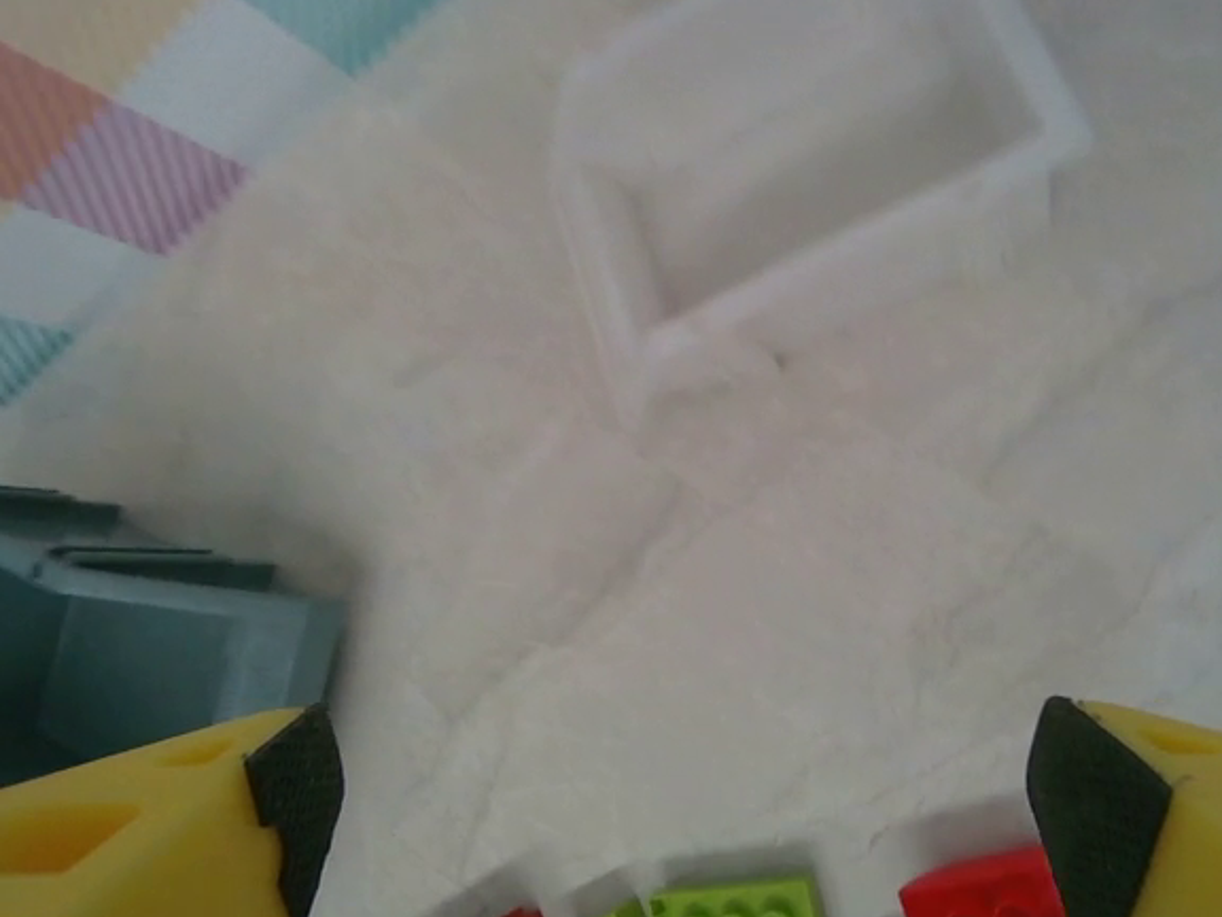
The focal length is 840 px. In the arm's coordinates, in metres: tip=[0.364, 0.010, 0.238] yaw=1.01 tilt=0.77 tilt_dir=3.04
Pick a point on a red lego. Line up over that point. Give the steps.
Red lego: at (1002, 896)
Where the gripper would land: (936, 653)
Error right in the picture ≈ 0.017 m
Error up in the picture ≈ -0.072 m
Picture right, in the arm's axes = (cos(yaw), sin(yaw)) = (cos(1.01), sin(1.01)) = (0.532, 0.847)
Picture up, in the arm's axes = (-sin(yaw), cos(yaw)) = (-0.847, 0.532)
Move = error right * picture right + error up * picture up = 0.017 * (0.532, 0.847) + (-0.072) * (-0.847, 0.532) = (0.070, -0.024) m
Goal = tip + move = (0.364, 0.010) + (0.070, -0.024) = (0.434, -0.014) m
Distance to move = sqrt(0.070^2 + (-0.024)^2) = 0.074 m
Already lined up (within 0.02 m)? 0.074 >= 0.02, so no
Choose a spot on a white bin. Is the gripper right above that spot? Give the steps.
White bin: at (836, 128)
Where the gripper would land: (936, 653)
Error right in the picture ≈ -0.022 m
Error up in the picture ≈ 0.208 m
Picture right, in the arm's axes = (cos(yaw), sin(yaw)) = (cos(1.01), sin(1.01)) = (0.532, 0.847)
Picture up, in the arm's axes = (-sin(yaw), cos(yaw)) = (-0.847, 0.532)
Move = error right * picture right + error up * picture up = -0.022 * (0.532, 0.847) + 0.208 * (-0.847, 0.532) = (-0.188, 0.092) m
Goal = tip + move = (0.364, 0.010) + (-0.188, 0.092) = (0.176, 0.102) m
Distance to move = sqrt((-0.188)^2 + 0.092^2) = 0.209 m
Lined up (within 0.02 m)? 0.209 >= 0.02, so no
